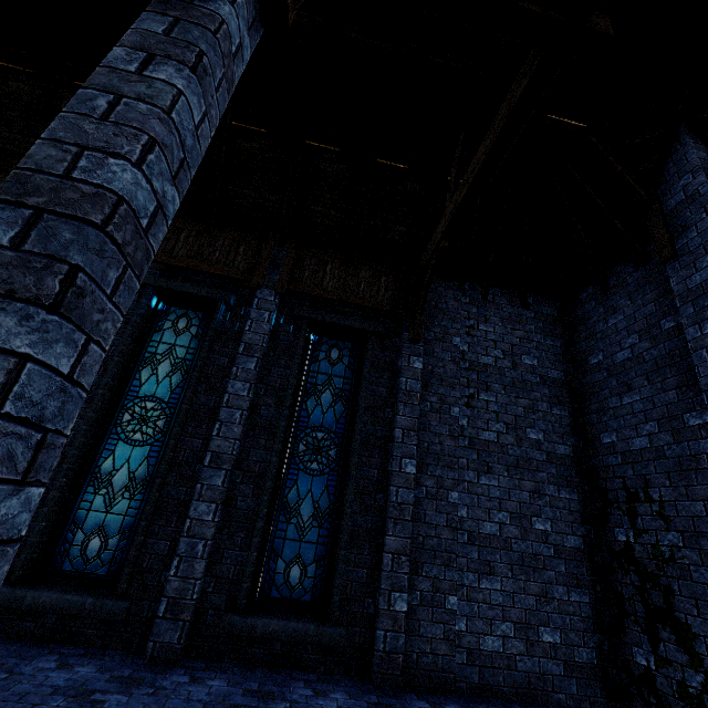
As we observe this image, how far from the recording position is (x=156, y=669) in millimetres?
4348

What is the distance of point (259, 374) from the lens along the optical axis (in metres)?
6.50

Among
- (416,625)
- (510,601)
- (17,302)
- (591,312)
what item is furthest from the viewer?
(591,312)

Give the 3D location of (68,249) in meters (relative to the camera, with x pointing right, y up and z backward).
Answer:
(-1.16, 0.42, -1.43)

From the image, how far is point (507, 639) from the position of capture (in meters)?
5.32

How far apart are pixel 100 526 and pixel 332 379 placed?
4329 millimetres

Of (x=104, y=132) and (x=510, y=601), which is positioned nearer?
(x=104, y=132)

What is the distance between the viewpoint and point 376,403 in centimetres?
667

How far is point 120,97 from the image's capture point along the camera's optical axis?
5.93ft

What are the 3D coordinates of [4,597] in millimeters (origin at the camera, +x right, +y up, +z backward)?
(-4514, -3155, -4578)

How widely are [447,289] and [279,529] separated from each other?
18.8ft

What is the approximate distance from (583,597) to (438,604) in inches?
97.4

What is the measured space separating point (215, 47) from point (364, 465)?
5.63 m

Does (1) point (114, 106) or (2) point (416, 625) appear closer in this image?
(1) point (114, 106)

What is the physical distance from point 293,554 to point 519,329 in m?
6.23

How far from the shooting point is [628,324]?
6.32 meters

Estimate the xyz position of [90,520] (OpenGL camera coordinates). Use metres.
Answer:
(-4.02, -2.54, -5.40)

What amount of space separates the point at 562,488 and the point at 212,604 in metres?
6.05

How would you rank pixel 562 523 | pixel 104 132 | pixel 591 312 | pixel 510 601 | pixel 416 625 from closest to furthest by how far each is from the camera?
pixel 104 132 → pixel 416 625 → pixel 510 601 → pixel 562 523 → pixel 591 312

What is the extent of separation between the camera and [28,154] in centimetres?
158

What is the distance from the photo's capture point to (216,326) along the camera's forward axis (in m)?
6.64

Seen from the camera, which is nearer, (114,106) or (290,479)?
(114,106)

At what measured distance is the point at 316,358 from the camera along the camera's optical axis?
7.07 meters
